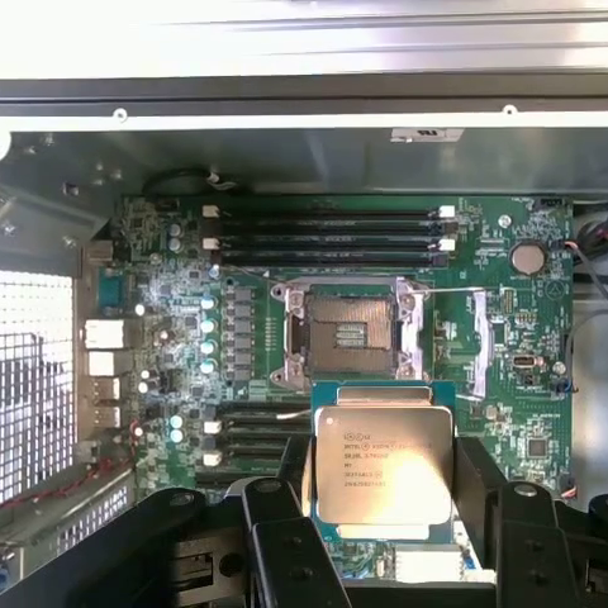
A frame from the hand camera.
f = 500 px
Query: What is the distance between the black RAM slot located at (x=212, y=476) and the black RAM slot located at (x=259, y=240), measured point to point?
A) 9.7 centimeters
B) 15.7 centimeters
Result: B) 15.7 centimeters
